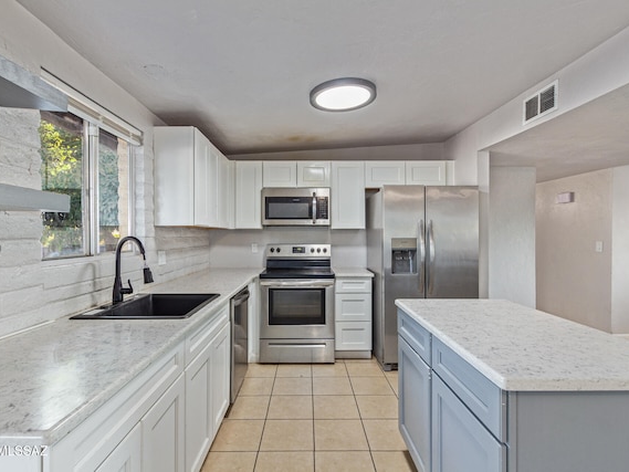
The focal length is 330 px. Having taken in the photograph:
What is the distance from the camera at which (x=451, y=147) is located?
3798mm

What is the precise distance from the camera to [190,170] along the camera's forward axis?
2574 mm

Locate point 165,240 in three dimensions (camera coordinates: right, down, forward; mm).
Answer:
(-1264, 37, 2745)

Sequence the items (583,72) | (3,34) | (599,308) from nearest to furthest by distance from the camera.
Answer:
(3,34) → (583,72) → (599,308)

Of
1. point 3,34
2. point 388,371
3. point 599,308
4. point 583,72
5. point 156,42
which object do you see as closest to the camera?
point 3,34

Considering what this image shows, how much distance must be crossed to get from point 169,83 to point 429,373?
2.28 metres

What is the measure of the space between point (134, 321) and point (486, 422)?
1.50 meters

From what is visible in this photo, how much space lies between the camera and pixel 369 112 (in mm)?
2832

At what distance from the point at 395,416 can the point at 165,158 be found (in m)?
2.61

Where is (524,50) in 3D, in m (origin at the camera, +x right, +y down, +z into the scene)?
(1.18, -1.05, 1.89)

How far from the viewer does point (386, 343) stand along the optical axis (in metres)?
3.20

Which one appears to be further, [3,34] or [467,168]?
[467,168]

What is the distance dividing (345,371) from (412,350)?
1.55 metres

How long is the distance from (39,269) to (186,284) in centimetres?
123

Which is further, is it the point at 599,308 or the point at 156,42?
the point at 599,308

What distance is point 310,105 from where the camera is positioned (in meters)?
2.61

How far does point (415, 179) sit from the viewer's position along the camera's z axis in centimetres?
370

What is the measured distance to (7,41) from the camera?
1285 millimetres

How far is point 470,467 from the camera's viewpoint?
3.90 feet

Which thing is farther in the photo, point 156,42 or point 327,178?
point 327,178

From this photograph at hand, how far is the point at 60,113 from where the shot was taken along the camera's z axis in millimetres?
1708

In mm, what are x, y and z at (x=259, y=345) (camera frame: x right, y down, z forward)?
(-561, 1102, 3301)

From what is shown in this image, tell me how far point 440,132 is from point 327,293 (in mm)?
2075
